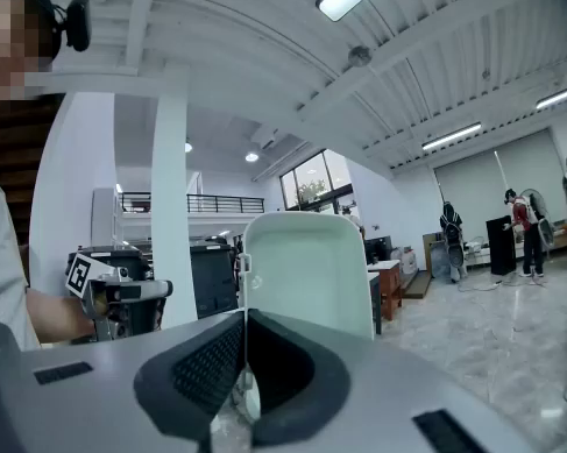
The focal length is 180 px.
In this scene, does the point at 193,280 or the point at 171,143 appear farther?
the point at 193,280

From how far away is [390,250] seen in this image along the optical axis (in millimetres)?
4287

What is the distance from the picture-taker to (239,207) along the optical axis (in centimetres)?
785.5

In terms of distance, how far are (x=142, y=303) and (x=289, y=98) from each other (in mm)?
2281

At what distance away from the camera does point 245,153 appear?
721.4 cm

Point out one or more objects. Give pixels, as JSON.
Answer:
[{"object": "pale green soap dish", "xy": [305, 271]}]

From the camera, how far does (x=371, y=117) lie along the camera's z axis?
233.0 centimetres

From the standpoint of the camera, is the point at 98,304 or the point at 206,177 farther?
the point at 206,177

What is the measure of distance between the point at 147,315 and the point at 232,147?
24.712ft

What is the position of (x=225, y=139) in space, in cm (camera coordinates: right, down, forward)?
(-215.9, -340.9, 607.9)

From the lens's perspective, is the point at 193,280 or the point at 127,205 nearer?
the point at 193,280

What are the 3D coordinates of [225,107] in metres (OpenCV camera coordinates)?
(-0.528, -1.170, 1.447)

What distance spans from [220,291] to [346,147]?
9.376 feet

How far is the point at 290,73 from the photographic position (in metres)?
1.45

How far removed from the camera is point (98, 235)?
4.310ft

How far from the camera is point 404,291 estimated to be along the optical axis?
2.90m

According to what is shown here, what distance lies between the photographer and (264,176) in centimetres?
831.2

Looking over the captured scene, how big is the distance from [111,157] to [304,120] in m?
3.23
